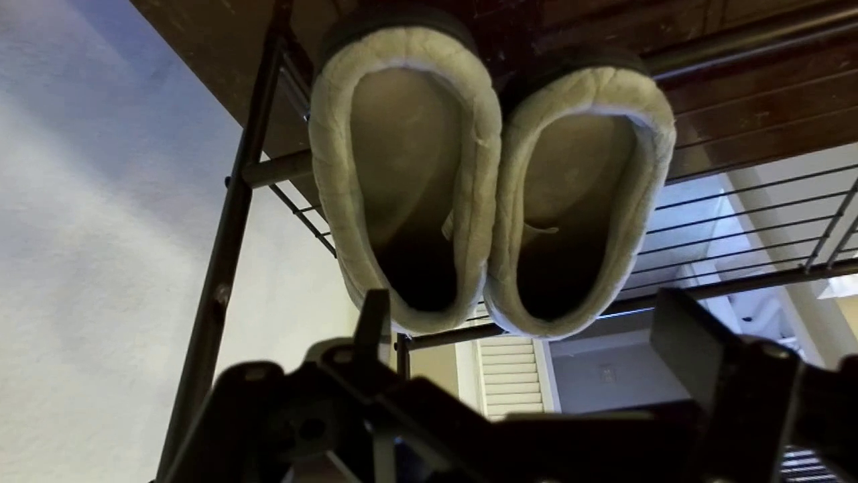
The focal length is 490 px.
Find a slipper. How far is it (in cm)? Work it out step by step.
Pixel: (403, 102)
Opposite edges: (313, 164), (497, 172)
Span in the image = sqrt((497 - 313)^2 + (172 - 164)^2) = 184 px
True span: about 8.6 cm
Depth = focal length * true span / span in the image = 490 * 8.6 / 184 = 22.9 cm
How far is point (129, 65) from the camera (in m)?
0.672
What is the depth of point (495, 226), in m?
0.268
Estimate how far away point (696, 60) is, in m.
0.243
